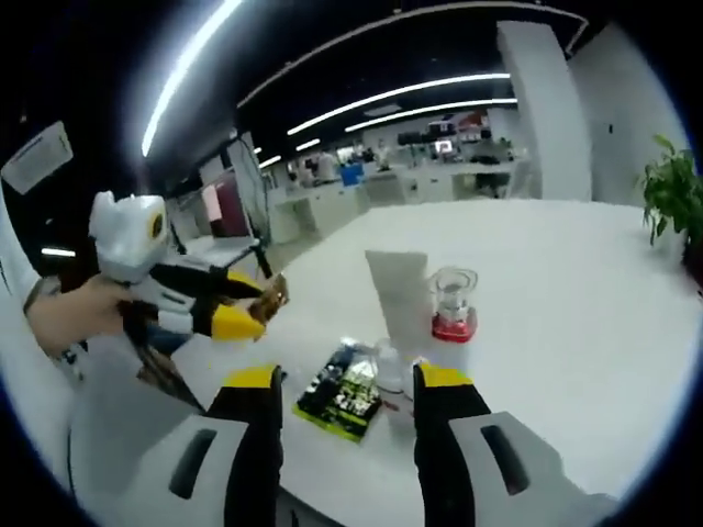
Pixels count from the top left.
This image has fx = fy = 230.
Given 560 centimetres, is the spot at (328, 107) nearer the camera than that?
yes
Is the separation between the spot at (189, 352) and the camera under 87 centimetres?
yes
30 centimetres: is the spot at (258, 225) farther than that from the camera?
yes
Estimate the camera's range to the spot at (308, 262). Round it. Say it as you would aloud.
seventy-eight centimetres
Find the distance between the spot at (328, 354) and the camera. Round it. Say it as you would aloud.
thirty-seven centimetres
